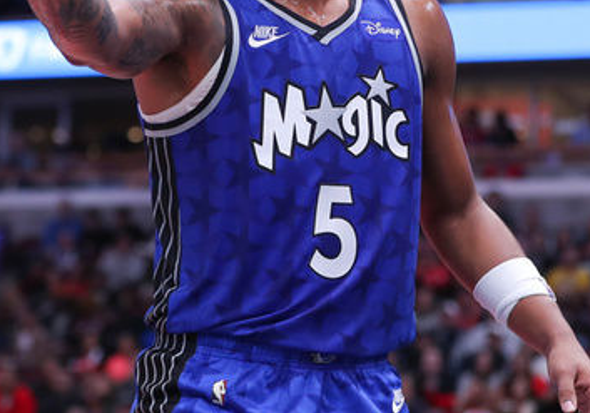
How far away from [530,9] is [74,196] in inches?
303

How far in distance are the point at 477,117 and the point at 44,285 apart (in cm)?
695

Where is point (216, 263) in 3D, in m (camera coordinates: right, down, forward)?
(-0.17, 0.12, 3.58)

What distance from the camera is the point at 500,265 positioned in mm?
4017

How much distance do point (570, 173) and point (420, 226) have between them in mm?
19427

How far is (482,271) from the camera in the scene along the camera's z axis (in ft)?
13.2

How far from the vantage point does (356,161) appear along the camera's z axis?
11.9 feet

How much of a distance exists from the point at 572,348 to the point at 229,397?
855 millimetres

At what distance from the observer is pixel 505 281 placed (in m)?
3.99

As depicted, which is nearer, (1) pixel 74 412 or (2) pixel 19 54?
(1) pixel 74 412

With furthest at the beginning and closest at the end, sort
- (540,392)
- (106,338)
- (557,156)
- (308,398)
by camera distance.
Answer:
(557,156)
(106,338)
(540,392)
(308,398)

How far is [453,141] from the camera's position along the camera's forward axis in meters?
3.99

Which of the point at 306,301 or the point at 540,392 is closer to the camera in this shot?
the point at 306,301

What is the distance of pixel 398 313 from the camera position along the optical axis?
146 inches

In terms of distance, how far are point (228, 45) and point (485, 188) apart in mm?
19287

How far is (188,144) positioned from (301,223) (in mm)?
302

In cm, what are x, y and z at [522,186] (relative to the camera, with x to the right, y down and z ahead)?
(320, -28, 2330)

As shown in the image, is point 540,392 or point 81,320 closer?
point 540,392

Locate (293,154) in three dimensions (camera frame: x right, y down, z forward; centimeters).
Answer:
(0, -11, 358)

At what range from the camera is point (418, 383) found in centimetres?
1522

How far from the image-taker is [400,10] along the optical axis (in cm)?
391

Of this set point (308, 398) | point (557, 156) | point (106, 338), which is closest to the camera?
point (308, 398)

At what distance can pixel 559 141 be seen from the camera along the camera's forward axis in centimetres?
2474
